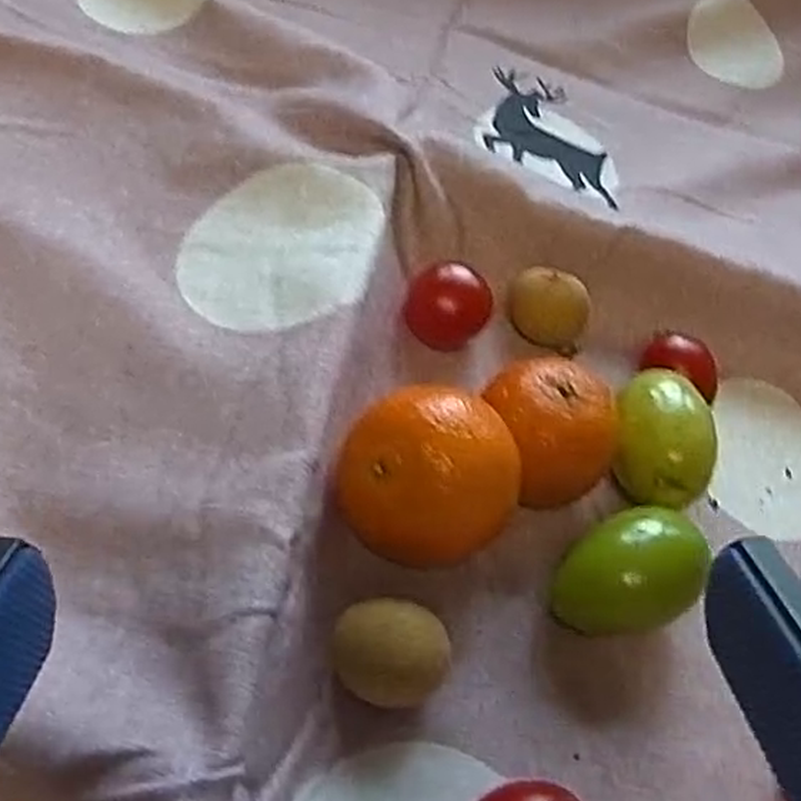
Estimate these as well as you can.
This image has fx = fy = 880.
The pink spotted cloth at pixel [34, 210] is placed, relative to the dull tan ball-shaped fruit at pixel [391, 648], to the left in this shot.
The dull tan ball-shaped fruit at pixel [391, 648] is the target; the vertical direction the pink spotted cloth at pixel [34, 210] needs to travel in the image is down.
